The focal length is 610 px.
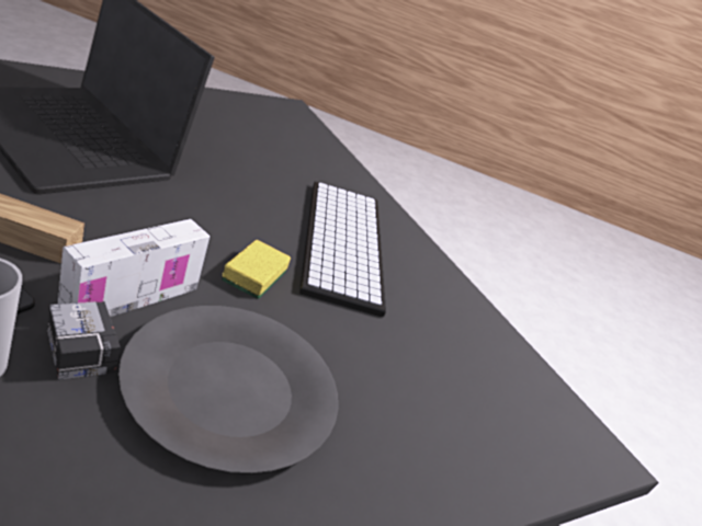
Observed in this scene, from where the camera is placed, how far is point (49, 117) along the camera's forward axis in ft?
3.40

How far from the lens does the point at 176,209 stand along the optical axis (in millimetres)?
955

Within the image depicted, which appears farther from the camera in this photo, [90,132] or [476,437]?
[90,132]

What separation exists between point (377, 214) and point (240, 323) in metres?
0.46

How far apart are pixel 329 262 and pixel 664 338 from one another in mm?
2052

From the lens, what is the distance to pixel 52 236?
742 millimetres

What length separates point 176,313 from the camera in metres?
0.73

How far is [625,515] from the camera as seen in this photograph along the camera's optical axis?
1.63 metres

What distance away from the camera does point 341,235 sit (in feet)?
3.38

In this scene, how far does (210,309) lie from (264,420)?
17.2cm

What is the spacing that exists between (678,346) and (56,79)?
2396 mm

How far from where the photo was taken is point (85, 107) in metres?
1.11

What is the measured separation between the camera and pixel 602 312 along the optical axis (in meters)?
2.53

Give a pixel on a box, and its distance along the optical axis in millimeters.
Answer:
[82,340], 620 millimeters

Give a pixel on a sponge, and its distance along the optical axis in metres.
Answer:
[256,269], 0.849 metres

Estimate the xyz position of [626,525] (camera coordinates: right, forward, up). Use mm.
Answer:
(697, 1604, -667)

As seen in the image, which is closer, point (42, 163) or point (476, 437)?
point (476, 437)

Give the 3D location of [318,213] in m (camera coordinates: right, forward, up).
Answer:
(-0.058, 1.068, 0.087)

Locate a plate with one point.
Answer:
(228, 388)
